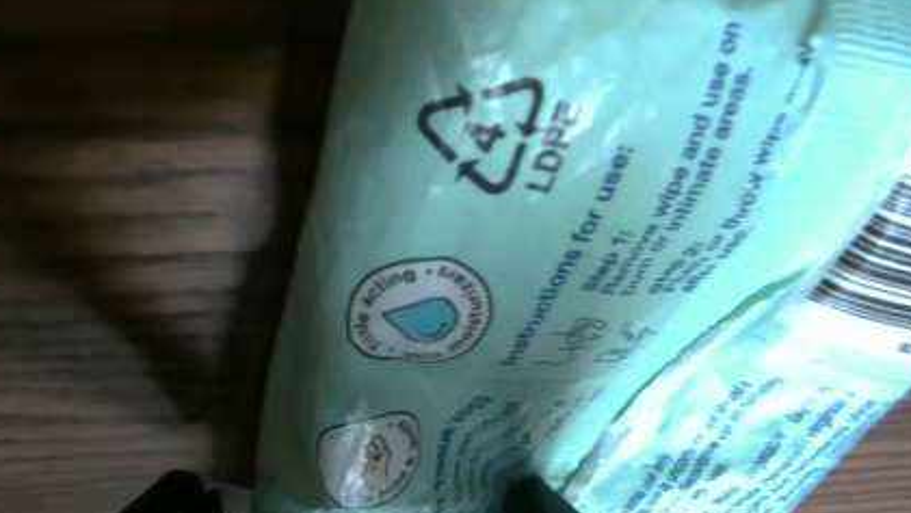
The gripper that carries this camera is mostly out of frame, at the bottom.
up or down, end-effector frame, gripper line to the barcode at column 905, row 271, how far
I need it in cm.
Answer:
up: 4.2
Side offset from my fingertips to the green packet? I need it in cm.
Answer:
right: 2.9
sideways offset the barcode vs gripper
I need it in cm.
Answer:
right: 5.5
